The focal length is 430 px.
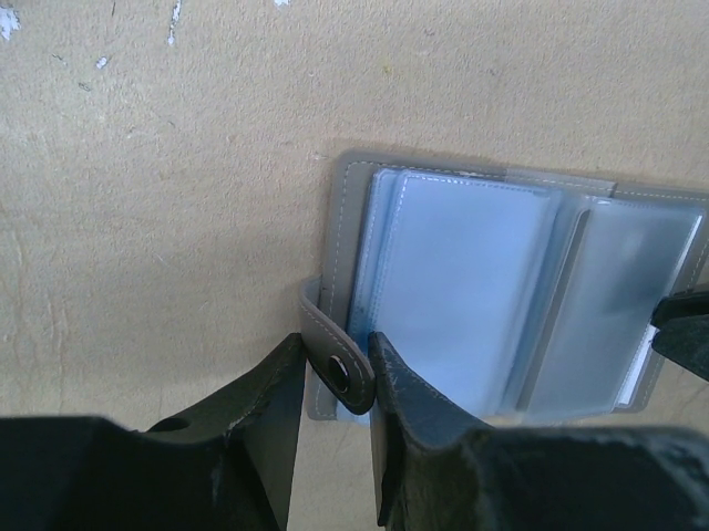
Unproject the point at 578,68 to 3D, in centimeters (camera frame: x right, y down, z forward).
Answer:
(7.4, -6.8, 14.4)

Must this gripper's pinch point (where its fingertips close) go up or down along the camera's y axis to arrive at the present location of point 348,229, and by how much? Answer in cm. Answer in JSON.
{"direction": "up", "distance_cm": 3.8}

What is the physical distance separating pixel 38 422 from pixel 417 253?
0.121m

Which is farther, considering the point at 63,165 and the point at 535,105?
the point at 535,105

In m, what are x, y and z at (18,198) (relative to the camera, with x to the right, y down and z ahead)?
(-0.100, -0.021, 0.125)

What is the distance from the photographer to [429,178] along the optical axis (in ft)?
0.444

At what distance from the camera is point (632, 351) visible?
180 millimetres

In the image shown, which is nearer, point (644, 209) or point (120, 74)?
point (120, 74)

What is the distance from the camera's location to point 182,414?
7.9 centimetres

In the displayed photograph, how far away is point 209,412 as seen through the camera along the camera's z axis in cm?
7.9

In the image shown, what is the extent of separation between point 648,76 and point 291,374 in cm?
15.7

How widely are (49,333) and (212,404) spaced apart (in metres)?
0.093

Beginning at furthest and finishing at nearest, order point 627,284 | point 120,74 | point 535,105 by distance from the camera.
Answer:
point 627,284
point 535,105
point 120,74

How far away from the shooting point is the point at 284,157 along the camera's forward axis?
0.445 feet

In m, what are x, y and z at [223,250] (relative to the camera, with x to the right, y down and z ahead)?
(-0.045, -0.006, 0.142)

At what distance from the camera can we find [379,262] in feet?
0.474

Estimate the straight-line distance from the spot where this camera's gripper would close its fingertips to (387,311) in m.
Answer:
0.020

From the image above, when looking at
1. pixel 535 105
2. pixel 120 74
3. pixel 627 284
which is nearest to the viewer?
pixel 120 74

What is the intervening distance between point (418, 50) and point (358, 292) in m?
0.079

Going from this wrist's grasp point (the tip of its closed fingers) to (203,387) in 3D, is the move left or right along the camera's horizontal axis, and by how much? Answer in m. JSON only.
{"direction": "left", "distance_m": 0.050}

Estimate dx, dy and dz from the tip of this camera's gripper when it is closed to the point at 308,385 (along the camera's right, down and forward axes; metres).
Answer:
(-0.012, 0.020, 0.017)

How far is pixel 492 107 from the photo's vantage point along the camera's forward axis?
143mm

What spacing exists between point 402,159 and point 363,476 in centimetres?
13.6

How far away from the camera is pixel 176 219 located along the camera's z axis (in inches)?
5.34

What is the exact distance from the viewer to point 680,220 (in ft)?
0.527

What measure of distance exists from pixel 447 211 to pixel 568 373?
9.1 centimetres

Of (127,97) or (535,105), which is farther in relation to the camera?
(535,105)
